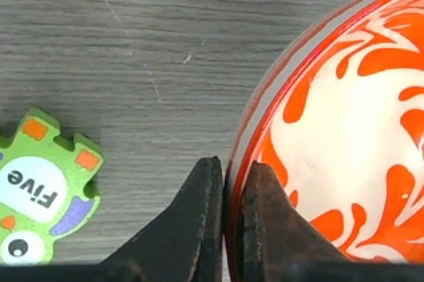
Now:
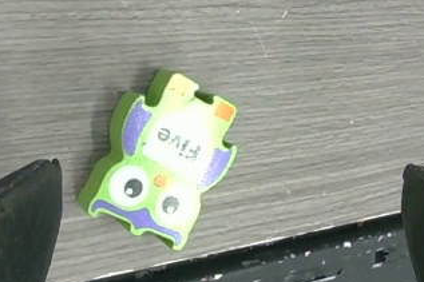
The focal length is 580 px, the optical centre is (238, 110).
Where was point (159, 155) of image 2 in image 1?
[8, 198]
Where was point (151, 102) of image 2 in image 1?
[3, 143]
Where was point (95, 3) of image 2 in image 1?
out of view
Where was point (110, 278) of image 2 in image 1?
out of view
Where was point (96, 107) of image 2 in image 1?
out of view
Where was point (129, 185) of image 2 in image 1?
out of view
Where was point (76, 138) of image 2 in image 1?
out of view
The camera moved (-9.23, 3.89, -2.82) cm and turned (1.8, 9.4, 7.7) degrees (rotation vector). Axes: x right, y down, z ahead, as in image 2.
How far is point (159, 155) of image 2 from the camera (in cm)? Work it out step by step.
Same point in image 1: (8, 198)
Lens distortion: small
With the camera's turn undone = (8, 198) rotated by (-1.8, -9.4, -7.7) degrees = (-96, 264)
Shift in x = -96 − 159 = -255 px
Pixels from centre = -96 − 238 = -334 px
Depth = (focal length × move right − pixels from centre × move ahead) ÷ shift = (580 × (-9.23) − (-334) × (-2.82)) ÷ (-255) = (-5353.4 − 941.88) ÷ (-255) = -6295.28 ÷ (-255) = 24.7 cm
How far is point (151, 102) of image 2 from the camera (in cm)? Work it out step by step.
Same point in image 1: (3, 143)
Lens distortion: small
With the camera's turn undone = (3, 143) rotated by (-1.8, -9.4, -7.7) degrees = (-109, 206)
Shift in x = -109 − 151 = -260 px
Pixels from centre = -109 − 238 = -347 px
Depth = (focal length × move right − pixels from centre × move ahead) ÷ shift = (580 × (-9.23) − (-347) × (-2.82)) ÷ (-260) = (-5353.4 − 978.54) ÷ (-260) = -6331.94 ÷ (-260) = 24.4 cm
